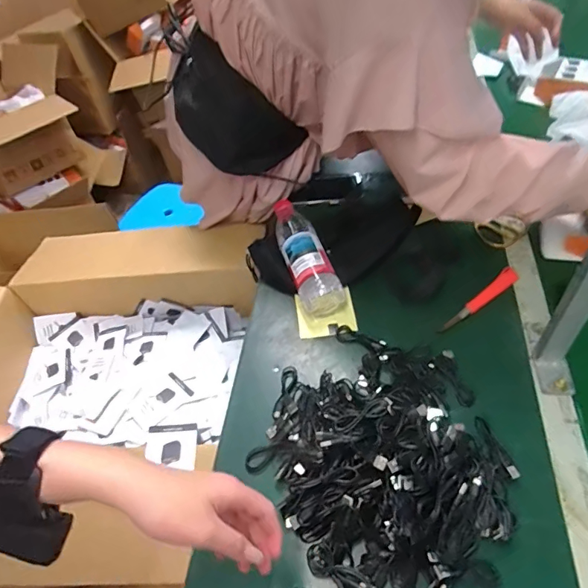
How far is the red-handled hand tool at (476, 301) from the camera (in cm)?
65.6
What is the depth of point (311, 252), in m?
0.680
